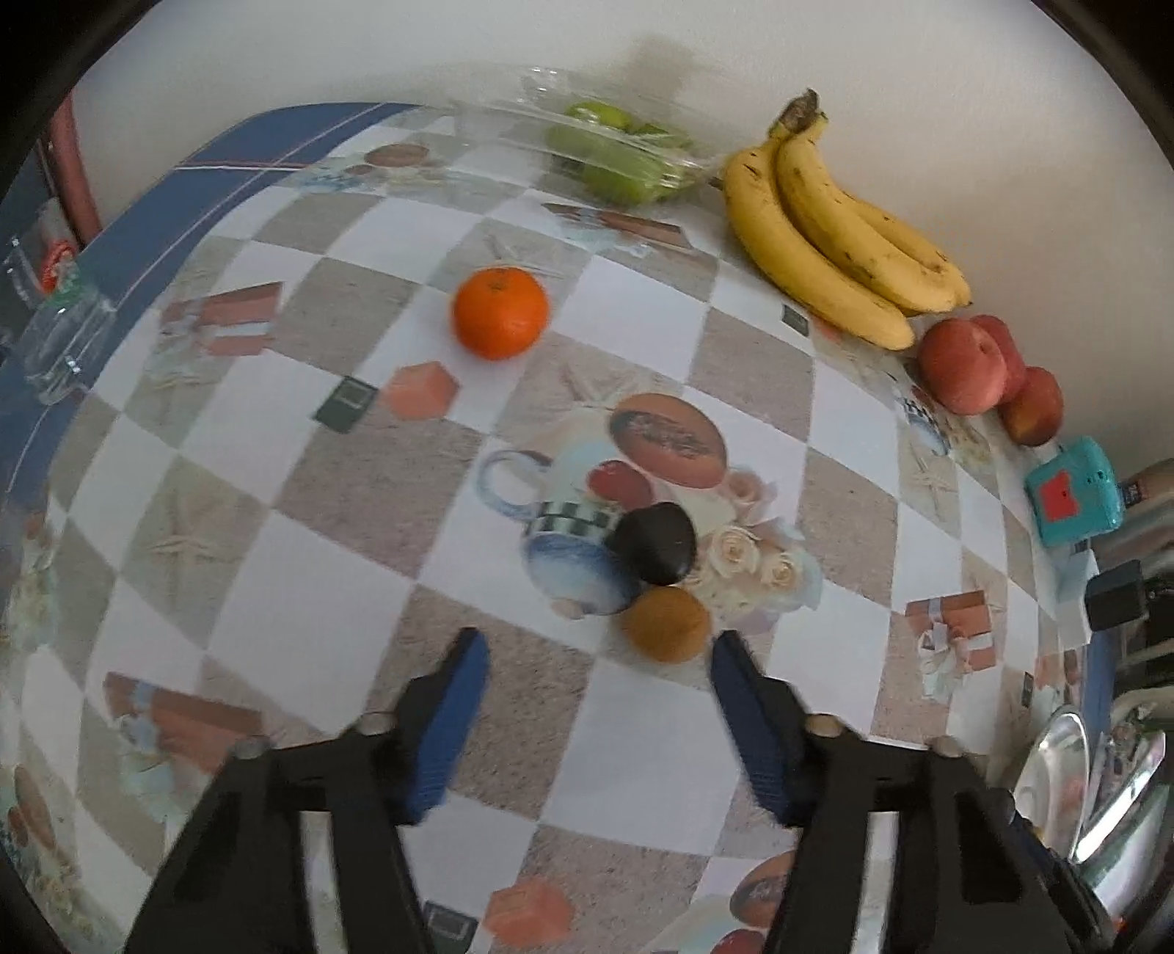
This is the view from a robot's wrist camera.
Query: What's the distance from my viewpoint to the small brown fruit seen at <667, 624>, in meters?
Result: around 0.136 m
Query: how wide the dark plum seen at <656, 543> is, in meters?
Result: around 0.028 m
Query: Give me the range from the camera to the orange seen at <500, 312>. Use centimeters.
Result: around 15.4 cm
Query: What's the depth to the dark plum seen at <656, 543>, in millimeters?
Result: around 144 mm
